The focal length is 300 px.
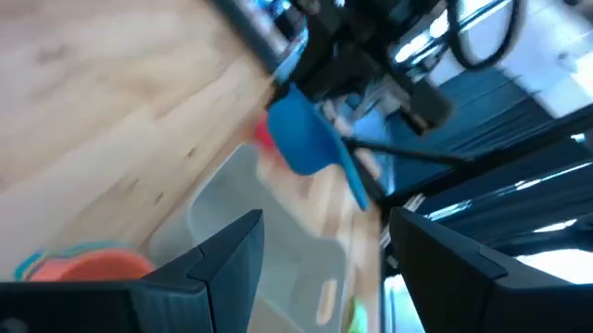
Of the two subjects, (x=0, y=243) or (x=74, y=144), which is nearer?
(x=0, y=243)

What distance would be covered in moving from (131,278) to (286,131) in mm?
154

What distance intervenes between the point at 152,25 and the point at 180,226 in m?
0.320

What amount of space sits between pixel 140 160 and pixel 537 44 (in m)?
3.203

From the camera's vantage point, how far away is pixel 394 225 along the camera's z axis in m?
0.102

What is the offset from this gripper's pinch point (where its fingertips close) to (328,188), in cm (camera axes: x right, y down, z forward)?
(5.2, 2.2, 53.3)

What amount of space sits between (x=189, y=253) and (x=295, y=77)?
0.204 metres

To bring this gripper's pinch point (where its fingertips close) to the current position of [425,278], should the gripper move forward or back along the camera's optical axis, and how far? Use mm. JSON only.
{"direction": "back", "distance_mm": 28}

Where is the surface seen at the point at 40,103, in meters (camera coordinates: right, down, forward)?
(-0.221, -0.056, 0.253)

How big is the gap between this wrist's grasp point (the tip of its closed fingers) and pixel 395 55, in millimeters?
171

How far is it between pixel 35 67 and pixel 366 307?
572mm

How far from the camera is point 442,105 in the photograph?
21.5cm

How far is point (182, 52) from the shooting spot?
1.441ft

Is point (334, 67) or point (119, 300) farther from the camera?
point (334, 67)

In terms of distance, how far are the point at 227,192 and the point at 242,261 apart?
299 mm

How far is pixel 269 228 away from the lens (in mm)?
390

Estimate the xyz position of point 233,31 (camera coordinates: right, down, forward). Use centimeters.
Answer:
(-13.3, -27.7, 60.0)

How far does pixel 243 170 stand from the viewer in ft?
1.131

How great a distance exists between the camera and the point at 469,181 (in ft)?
2.396

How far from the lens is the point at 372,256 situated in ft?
2.189

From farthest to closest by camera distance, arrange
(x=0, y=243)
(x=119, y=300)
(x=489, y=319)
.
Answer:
(x=0, y=243)
(x=489, y=319)
(x=119, y=300)

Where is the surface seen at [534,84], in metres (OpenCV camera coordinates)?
(1.971, -0.711, 2.489)

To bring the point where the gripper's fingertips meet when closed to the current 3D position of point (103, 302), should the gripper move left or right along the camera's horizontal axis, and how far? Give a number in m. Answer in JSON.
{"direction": "left", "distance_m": 0.033}

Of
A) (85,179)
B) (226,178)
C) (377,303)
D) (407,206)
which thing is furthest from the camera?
(407,206)

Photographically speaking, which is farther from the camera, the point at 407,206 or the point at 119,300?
the point at 407,206

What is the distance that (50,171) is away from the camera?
0.237 meters

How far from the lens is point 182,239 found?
236 mm
